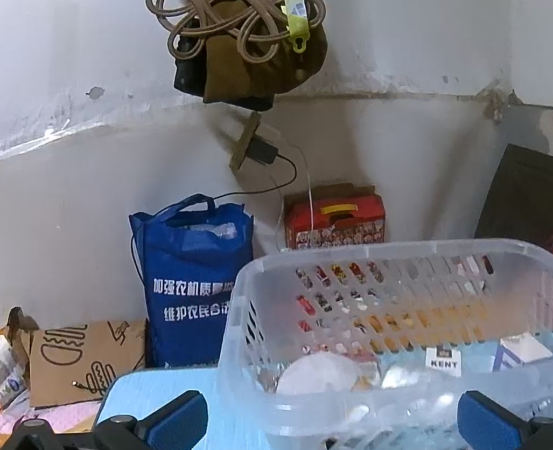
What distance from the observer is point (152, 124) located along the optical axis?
831mm

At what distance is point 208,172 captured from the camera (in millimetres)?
908

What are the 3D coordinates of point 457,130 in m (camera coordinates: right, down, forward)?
(0.525, -0.302, 1.097)

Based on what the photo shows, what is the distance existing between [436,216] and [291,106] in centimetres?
57.5

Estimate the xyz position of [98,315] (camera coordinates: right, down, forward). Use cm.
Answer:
(-44.6, 20.3, 90.8)

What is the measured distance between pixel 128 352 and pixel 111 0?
78.6 centimetres

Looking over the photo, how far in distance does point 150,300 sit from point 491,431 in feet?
2.636

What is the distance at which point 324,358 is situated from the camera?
0.856 ft

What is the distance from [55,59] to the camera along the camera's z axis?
0.715m

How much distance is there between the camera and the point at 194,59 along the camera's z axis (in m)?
0.640

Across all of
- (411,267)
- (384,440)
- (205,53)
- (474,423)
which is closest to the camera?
(474,423)

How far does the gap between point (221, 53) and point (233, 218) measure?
14.70 inches

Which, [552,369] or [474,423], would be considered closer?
[474,423]

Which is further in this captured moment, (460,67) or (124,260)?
(460,67)

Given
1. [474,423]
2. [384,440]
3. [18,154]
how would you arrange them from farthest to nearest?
[18,154]
[384,440]
[474,423]

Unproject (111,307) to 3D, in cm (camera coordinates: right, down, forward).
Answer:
(-41.1, 18.6, 91.5)

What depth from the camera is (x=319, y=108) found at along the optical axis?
3.119 ft

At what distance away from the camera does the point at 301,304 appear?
1.170 ft

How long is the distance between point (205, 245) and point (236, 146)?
0.250 metres

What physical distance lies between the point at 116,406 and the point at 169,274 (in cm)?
45.4

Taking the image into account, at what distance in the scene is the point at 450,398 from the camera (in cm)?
17.8

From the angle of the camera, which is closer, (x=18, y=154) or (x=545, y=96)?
(x=18, y=154)

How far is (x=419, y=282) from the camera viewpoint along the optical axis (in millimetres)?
350
